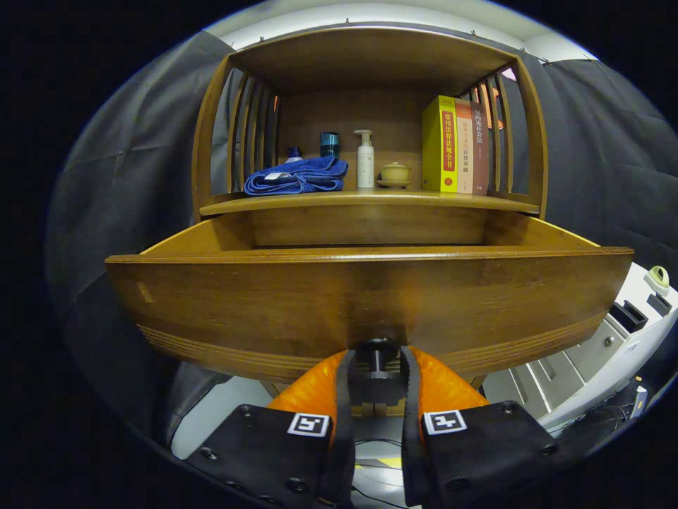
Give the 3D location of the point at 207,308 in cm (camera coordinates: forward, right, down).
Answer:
(14.3, -9.7, 4.2)

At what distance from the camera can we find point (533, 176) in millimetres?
269

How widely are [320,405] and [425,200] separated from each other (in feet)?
0.971

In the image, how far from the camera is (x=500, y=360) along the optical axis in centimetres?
13.8

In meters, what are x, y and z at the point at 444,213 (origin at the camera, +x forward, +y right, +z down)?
(0.396, 0.195, -0.090)

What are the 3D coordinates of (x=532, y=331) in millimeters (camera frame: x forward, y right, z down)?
(127, 152, 71)

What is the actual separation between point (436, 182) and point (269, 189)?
372 mm

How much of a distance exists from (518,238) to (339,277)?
1.083ft

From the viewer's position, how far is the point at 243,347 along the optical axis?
0.153m

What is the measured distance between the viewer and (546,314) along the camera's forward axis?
0.121 metres

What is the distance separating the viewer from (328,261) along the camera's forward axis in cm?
12.0

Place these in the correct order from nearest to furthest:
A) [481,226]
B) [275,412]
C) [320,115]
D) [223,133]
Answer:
[275,412], [481,226], [320,115], [223,133]

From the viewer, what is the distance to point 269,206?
31.7 cm

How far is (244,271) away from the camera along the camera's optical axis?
0.128m

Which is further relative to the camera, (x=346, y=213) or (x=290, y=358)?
(x=346, y=213)

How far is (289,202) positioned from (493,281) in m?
0.274

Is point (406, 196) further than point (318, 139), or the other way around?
point (318, 139)

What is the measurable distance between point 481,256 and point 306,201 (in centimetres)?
24.8

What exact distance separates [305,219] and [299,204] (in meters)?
0.120

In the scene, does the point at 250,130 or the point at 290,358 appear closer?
the point at 290,358

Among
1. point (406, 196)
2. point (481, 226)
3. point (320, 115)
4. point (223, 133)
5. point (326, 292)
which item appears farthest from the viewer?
point (223, 133)

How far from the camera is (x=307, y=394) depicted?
0.086 metres

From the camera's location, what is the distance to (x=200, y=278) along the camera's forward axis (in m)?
0.134
